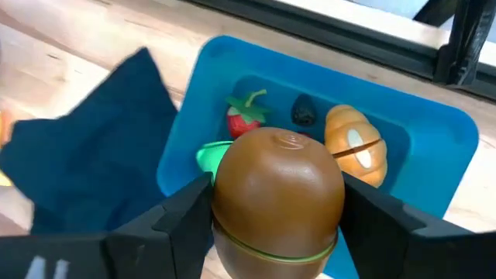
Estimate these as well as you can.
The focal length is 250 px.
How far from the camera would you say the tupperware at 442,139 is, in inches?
Approx. 7.3 inches.
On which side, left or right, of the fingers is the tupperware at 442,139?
Right.
